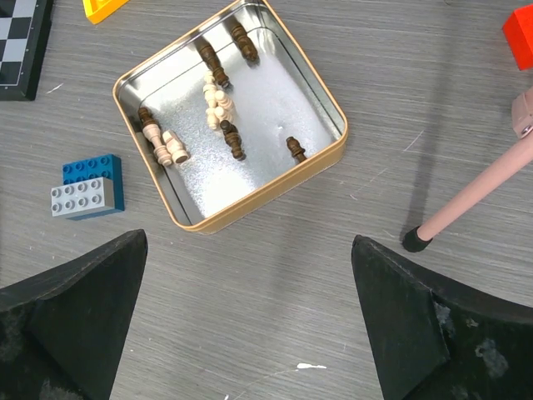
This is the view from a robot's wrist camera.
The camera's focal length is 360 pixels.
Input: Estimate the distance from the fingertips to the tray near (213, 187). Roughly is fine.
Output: I'd put it at 25 cm.
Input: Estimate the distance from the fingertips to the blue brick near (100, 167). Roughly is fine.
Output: I'd put it at 31 cm.
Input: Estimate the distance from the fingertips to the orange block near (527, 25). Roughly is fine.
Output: I'd put it at 36 cm.
